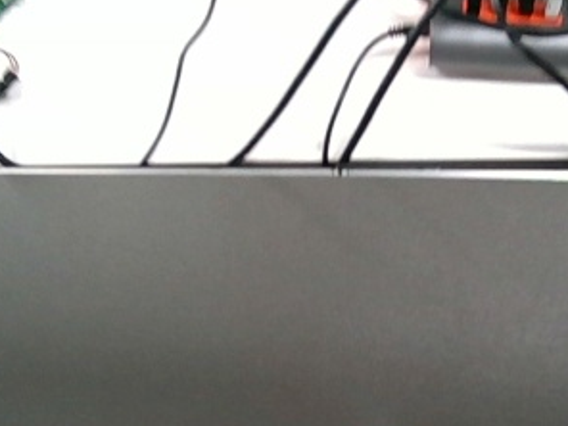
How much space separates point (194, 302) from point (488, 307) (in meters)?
0.165

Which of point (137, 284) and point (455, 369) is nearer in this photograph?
point (455, 369)

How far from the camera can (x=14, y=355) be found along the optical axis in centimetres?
43.1

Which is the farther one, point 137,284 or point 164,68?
point 164,68

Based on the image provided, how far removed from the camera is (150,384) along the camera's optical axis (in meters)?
0.415

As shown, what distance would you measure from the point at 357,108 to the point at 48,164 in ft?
0.625

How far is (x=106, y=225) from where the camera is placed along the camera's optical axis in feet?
1.464

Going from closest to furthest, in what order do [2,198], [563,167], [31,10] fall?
[563,167] < [2,198] < [31,10]

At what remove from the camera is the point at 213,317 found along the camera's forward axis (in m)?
0.421

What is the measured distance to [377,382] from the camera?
39.7 cm

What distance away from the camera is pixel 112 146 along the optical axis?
469 millimetres

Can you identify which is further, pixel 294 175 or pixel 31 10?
pixel 31 10

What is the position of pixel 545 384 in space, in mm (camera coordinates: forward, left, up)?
(383, -142, -93)

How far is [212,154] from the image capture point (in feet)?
1.501

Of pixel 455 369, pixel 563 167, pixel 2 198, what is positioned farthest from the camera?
pixel 2 198

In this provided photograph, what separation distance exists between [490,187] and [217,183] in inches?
6.25

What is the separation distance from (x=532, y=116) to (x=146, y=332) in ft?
0.849

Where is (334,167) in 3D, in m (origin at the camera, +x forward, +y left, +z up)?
(0.444, -0.031, 0.027)

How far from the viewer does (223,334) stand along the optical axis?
0.417 m

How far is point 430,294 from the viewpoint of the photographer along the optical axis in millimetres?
407

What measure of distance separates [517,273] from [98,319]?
237 mm

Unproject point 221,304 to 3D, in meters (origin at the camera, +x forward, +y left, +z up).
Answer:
(0.423, 0.034, -0.052)

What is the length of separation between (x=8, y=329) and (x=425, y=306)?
0.235 metres
